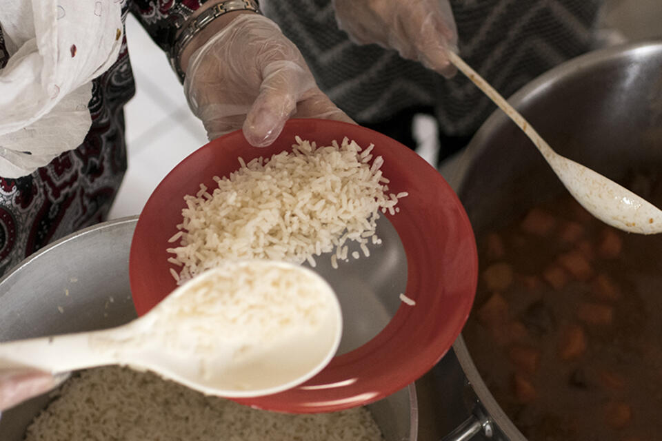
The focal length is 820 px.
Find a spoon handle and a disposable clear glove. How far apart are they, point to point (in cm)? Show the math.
Spoon handle: pixel (504, 106), depth ≈ 60.4 cm
Disposable clear glove: pixel (253, 83), depth ≈ 61.1 cm
Offset in the image plane ≈ 18.6 cm
Depth offset = 61.1 - 60.4 = 0.7 cm
Total distance = √(offset in the image plane² + depth offset²) = √(18.6² + 0.7²) = 18.6 cm
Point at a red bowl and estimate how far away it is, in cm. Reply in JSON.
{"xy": [416, 229], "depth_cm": 54.9}
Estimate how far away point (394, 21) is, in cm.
69.1
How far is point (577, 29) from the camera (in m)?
0.809
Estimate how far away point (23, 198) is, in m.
0.572
